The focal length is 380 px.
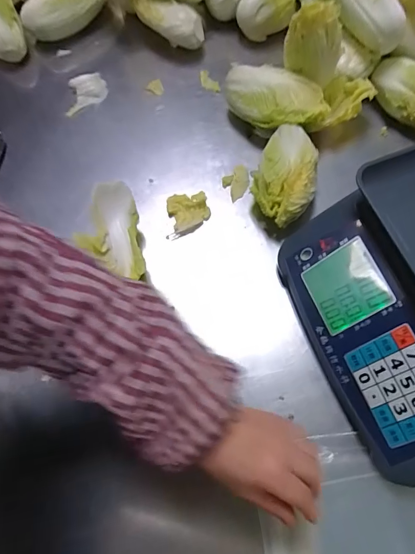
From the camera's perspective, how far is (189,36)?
2.151 feet

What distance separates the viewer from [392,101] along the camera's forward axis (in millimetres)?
587

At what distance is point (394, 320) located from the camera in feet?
1.275

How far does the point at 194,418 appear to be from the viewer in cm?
27.9

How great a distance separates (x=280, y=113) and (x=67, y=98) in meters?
0.350

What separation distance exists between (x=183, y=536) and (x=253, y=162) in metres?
0.513

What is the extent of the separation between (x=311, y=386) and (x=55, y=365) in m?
0.298

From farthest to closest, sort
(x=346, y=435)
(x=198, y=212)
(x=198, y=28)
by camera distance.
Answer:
(x=198, y=28), (x=198, y=212), (x=346, y=435)

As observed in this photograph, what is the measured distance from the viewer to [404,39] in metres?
0.587

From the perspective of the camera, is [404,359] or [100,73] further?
[100,73]

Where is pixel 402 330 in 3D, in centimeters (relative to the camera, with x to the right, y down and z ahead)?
(21.5, 6.0, 38.0)

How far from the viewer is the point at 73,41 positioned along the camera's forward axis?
71.1cm

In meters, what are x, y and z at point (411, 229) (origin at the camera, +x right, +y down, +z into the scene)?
(0.233, -0.050, 0.401)

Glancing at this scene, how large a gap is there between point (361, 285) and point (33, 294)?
1.096 feet

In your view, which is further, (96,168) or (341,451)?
(96,168)

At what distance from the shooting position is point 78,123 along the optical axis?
2.201 ft

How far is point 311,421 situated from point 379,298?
0.553 ft

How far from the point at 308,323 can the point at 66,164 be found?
0.473 metres

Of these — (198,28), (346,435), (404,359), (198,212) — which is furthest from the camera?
(198,28)

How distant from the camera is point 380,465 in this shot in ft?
1.255

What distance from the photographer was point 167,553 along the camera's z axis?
39.5cm

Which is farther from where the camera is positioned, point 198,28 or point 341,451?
point 198,28

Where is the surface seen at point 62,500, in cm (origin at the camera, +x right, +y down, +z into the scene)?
(-15.4, 25.0, 42.3)
